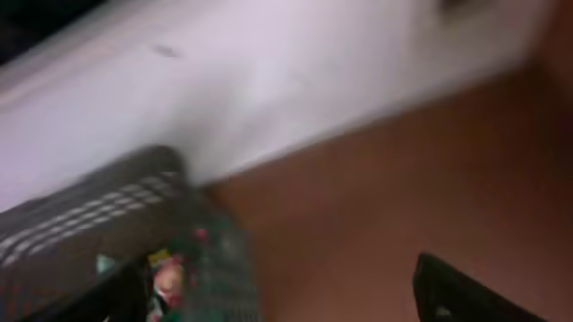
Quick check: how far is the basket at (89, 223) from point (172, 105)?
About 25.8 centimetres
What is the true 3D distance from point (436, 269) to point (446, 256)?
About 47.2 centimetres
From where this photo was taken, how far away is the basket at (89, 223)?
About 51.2 centimetres
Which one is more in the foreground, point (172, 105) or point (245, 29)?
Point (245, 29)
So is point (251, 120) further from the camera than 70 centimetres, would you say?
No
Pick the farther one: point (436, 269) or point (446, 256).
Point (446, 256)
